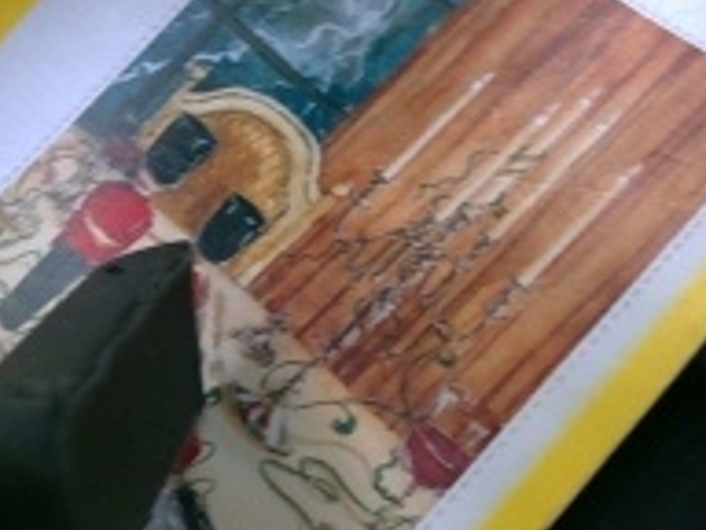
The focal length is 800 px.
What is the true 3D distance from the surface at (601, 97) to the surface at (531, 134)?

0.010 metres

Say the depth of the surface at (601, 97).

0.100 metres

How far off is the surface at (329, 68) from whoever took this picture?

0.113 metres

I want to know how far the surface at (531, 134) is from the camera.

0.101 metres

Can you tell how far the surface at (682, 513) is from the camera?

0.099 metres

Who is nearer to the camera, the surface at (564, 252) or the surface at (178, 53)?

The surface at (564, 252)

